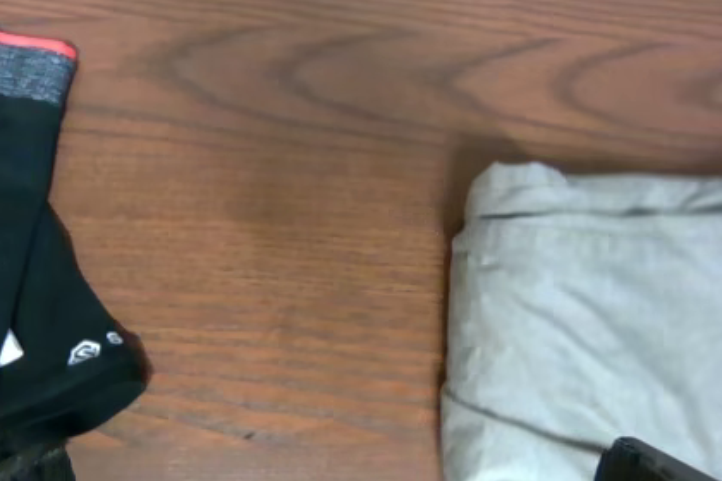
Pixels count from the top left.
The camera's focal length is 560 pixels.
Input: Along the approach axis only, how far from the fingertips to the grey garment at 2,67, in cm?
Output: 31.0
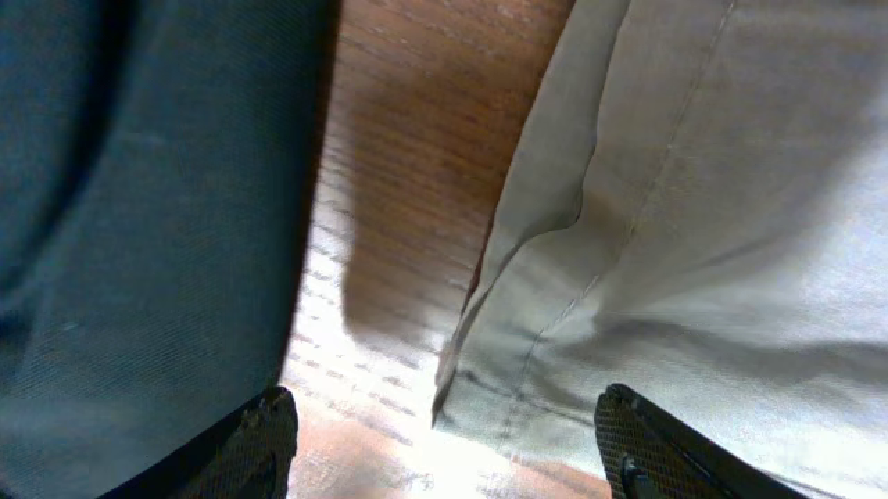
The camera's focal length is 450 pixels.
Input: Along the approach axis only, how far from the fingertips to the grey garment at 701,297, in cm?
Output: 2.4
